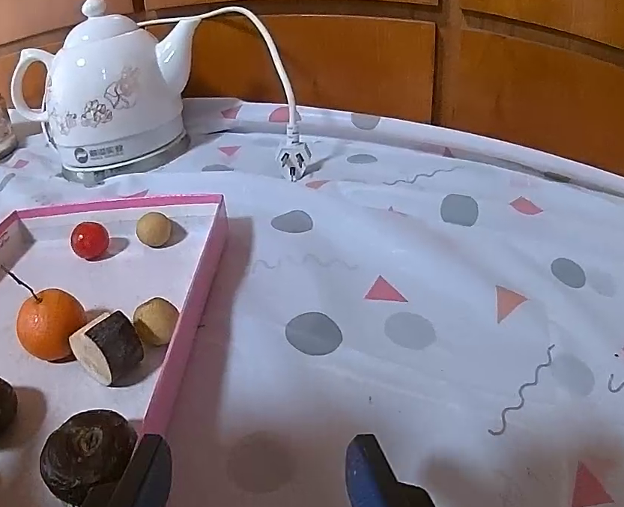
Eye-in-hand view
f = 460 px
Tell me how far it is between the surface at <282, 125> and the surface at <589, 300>.
35.7 centimetres
is the surface at <51, 269> behind the surface at <466, 72> depth-wise
No
What distance separates the surface at <589, 300> from the camera?
29.2 centimetres
What's the length of the vector from the surface at <581, 62> to the surface at <51, 269>?
53.6 centimetres
Tell me how far into the scene the surface at <282, 125> sits, measured from the camera.
50.1 centimetres
